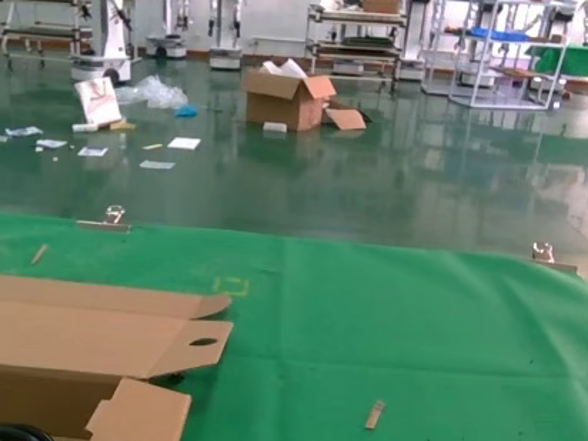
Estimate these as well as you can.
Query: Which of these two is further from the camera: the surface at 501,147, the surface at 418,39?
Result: The surface at 418,39.
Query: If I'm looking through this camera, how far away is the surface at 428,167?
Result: 12.4 ft.
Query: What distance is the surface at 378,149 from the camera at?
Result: 13.3 ft.
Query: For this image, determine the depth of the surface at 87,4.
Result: 17.0 ft.
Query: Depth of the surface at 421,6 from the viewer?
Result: 18.9 ft.
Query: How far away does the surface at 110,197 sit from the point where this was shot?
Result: 9.1 ft.
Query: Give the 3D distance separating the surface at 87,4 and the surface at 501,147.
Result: 12.8 ft.
